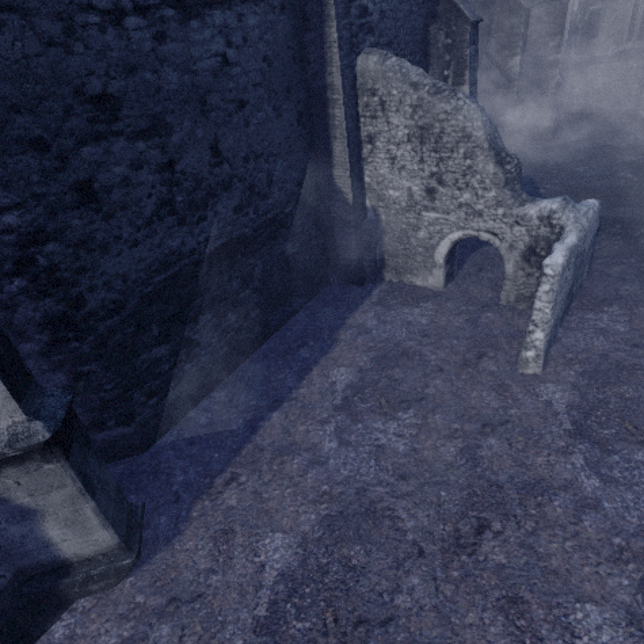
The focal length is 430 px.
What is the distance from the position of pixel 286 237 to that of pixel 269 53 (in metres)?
3.18

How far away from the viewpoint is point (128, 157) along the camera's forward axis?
5654 millimetres

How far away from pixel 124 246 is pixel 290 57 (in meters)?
4.78

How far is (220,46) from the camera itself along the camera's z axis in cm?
657

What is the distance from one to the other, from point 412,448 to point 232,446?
8.98ft

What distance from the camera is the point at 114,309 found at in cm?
587

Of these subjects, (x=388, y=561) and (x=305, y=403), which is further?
(x=305, y=403)

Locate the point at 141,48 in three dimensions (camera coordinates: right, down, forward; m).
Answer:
(-2.32, -3.49, 5.55)

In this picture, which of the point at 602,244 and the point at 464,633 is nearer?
the point at 464,633

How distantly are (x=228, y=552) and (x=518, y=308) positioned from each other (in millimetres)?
6945

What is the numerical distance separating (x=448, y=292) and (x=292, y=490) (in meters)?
5.81

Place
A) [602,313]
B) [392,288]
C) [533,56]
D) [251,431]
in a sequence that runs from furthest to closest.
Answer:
1. [533,56]
2. [392,288]
3. [602,313]
4. [251,431]

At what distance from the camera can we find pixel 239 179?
7424 mm

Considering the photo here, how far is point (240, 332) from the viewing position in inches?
325

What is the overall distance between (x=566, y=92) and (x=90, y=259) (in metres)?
21.5

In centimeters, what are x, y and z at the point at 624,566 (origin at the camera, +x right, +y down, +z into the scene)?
(313, 254, 460)

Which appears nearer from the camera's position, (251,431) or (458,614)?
(458,614)

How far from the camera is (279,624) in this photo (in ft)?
14.6

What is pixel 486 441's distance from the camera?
6172 millimetres

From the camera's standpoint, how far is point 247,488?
5955mm

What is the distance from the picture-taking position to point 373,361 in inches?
316

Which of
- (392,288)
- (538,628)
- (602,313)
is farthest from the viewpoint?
(392,288)

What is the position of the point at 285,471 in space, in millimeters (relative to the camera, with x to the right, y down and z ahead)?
(-540, 2151, 6137)
